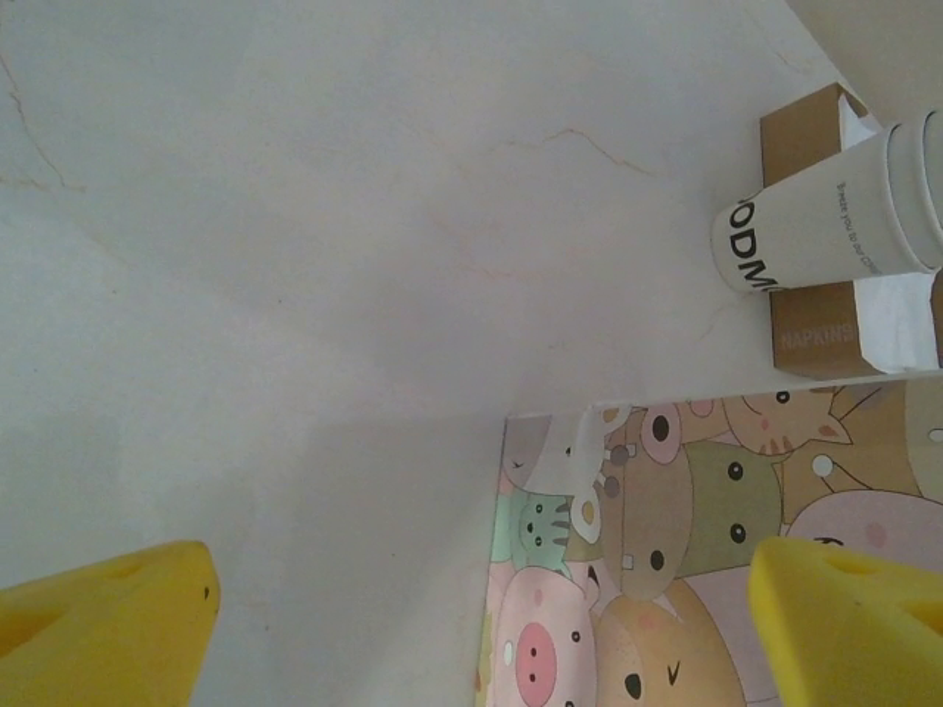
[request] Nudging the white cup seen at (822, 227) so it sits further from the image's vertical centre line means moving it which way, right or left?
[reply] right
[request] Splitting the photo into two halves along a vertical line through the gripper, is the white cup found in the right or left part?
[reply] right
